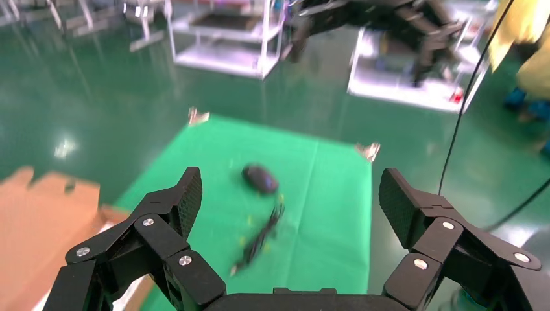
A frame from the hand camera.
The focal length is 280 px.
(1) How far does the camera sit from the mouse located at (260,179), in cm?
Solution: 68.9 centimeters
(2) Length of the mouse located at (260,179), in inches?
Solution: 4.0 inches
